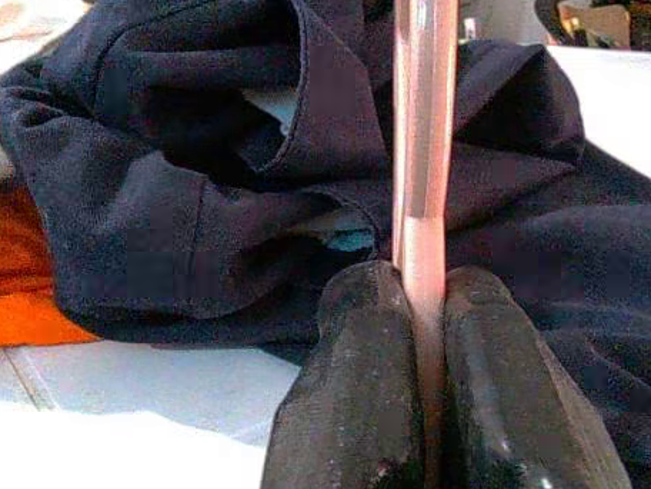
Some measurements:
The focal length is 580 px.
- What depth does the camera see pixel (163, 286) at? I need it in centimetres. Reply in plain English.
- Looks like 17.2 centimetres.
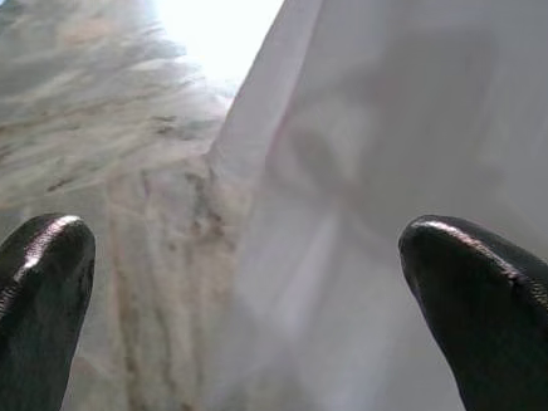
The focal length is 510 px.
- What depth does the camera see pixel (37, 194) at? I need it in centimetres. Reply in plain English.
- Looks like 108.5 centimetres.
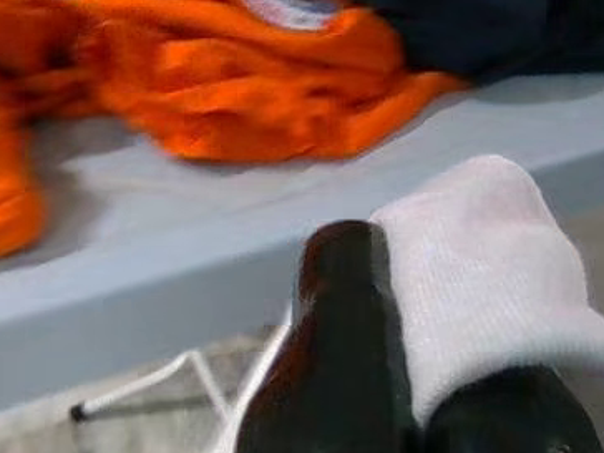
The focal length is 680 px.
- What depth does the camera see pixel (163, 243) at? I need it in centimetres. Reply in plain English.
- Looks like 27.4 centimetres.
